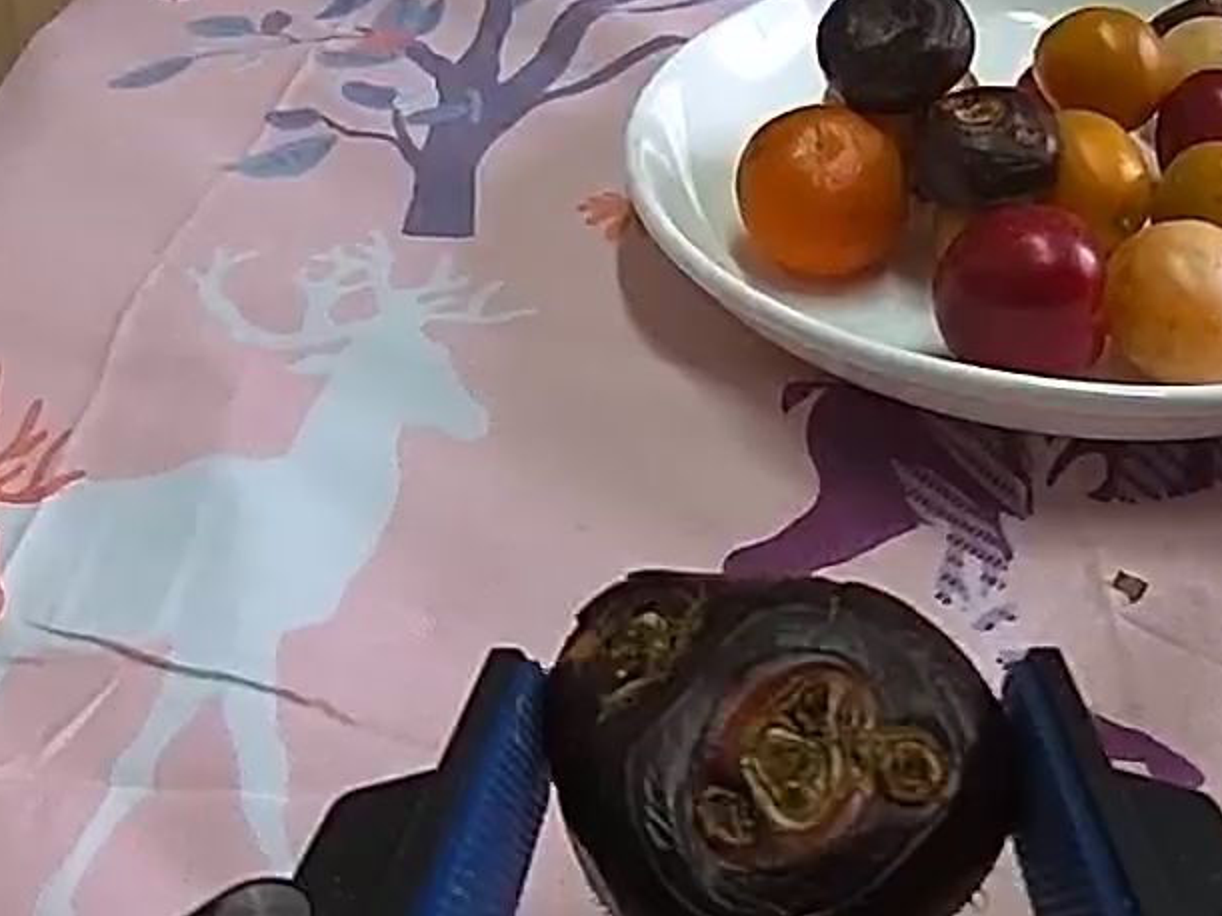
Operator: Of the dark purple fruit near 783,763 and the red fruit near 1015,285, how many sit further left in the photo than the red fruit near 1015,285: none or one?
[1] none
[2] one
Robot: [2] one
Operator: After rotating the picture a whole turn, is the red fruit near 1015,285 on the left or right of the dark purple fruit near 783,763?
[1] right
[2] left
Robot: [1] right
